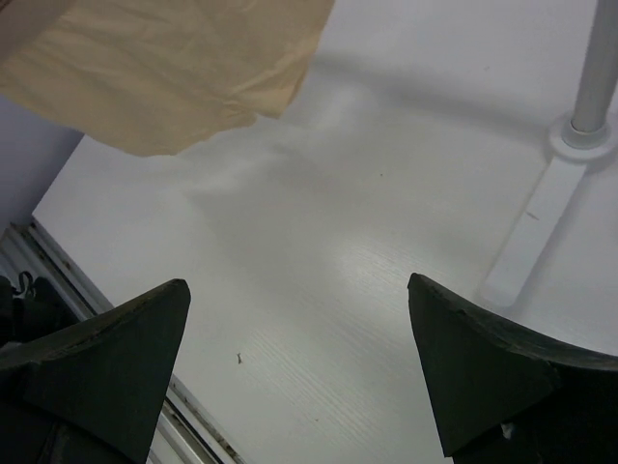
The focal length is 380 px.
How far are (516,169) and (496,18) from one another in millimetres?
199

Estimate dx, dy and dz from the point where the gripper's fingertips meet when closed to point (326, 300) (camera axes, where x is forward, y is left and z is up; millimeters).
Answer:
(273, -23, -53)

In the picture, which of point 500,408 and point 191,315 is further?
point 191,315

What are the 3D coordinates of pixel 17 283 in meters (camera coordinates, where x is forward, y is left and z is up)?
(0.682, 0.530, -0.088)

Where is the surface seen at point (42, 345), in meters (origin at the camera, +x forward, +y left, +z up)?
(0.084, 0.059, -0.024)

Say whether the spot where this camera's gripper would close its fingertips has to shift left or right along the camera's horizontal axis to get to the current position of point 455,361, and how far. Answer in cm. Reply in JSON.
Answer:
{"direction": "right", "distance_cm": 4.4}

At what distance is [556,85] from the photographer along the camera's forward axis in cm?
38.9

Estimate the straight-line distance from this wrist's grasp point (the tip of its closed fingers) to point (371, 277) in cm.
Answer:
27.0

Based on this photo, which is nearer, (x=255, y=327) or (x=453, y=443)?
(x=453, y=443)

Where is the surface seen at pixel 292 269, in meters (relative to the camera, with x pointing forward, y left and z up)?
(0.453, 0.022, -0.040)

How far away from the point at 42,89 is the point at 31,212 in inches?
21.24

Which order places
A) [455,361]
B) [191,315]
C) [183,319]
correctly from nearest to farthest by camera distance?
[455,361]
[183,319]
[191,315]

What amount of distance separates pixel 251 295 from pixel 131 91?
0.841 feet

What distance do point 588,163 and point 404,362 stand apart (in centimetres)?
24.5

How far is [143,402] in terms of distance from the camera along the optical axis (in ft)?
0.355

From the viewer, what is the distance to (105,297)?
1.893ft

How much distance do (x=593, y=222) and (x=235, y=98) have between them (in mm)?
366

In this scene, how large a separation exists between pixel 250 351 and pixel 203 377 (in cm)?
7.2

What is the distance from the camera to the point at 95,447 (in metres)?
0.085

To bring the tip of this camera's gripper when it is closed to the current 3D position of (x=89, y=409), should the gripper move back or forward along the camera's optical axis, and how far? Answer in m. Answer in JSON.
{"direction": "back", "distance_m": 0.067}

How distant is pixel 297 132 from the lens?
20.35 inches

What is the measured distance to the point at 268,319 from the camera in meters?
0.445

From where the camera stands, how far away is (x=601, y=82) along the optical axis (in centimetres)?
27.0

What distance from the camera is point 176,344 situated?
0.136 metres

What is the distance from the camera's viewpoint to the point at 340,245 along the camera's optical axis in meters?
0.437

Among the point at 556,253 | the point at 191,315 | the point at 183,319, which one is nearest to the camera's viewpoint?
the point at 183,319

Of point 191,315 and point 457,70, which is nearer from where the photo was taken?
point 457,70
